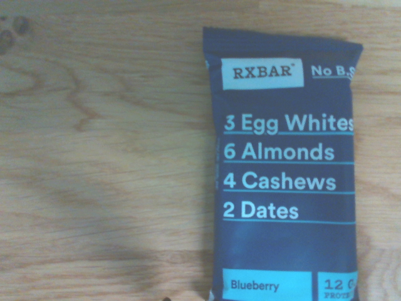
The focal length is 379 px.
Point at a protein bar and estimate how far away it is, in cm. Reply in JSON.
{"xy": [285, 170], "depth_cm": 16.1}
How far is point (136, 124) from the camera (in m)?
0.176
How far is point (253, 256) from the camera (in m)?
0.158
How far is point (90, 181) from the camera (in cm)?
17.5
